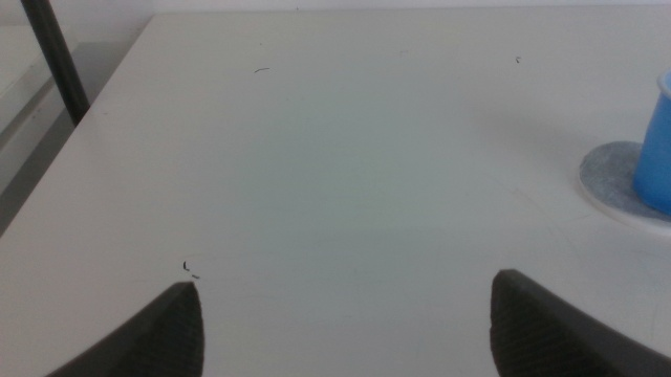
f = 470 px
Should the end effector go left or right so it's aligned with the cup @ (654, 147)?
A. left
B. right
B.
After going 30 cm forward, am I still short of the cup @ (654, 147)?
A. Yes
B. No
B.
